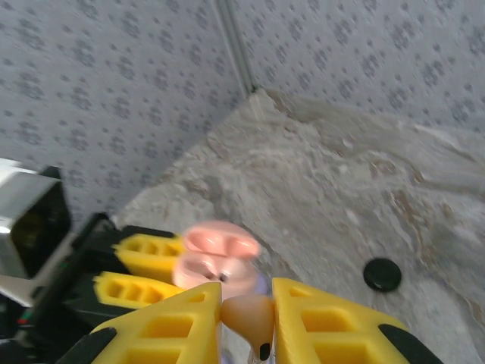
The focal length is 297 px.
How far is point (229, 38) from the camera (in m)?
0.790
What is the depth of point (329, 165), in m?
0.583
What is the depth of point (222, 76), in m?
0.831
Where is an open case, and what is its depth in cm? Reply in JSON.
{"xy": [216, 261], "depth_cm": 17.6}
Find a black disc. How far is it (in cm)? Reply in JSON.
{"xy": [382, 274], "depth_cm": 39.9}
